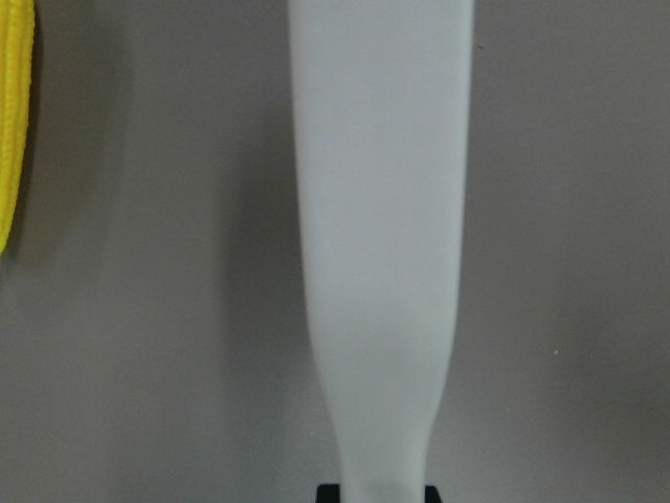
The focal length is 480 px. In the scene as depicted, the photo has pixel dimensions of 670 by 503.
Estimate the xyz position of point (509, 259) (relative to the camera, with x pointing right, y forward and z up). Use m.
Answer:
(0.110, 0.307, -0.006)

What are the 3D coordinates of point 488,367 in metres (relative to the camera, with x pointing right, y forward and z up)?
(0.103, 0.329, -0.080)

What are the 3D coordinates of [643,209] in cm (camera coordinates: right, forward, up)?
(19.2, 30.3, 2.6)

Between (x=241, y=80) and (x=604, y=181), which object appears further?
(x=604, y=181)

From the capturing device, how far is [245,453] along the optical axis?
339 mm

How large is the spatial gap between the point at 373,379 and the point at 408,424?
0.016 m

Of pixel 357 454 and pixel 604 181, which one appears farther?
pixel 604 181

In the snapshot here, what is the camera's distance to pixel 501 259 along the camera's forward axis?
307mm

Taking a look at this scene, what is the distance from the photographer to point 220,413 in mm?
329

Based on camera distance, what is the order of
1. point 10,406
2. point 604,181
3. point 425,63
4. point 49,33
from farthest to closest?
point 10,406, point 604,181, point 49,33, point 425,63

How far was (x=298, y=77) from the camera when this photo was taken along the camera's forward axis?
0.122 m

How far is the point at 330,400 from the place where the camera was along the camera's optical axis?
0.443 feet

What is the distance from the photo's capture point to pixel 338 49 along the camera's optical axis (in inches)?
4.58

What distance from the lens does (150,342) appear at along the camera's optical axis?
1.021ft

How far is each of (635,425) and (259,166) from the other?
32.4 centimetres

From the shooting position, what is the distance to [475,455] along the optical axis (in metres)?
0.349

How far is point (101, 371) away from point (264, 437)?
0.117 metres

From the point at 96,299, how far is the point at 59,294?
0.023 meters

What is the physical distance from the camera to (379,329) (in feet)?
0.417

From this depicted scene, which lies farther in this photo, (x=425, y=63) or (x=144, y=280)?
(x=144, y=280)

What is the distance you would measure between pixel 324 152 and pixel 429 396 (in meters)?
0.071

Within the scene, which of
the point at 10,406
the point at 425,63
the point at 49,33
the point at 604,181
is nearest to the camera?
the point at 425,63

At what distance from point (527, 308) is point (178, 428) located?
0.248 metres
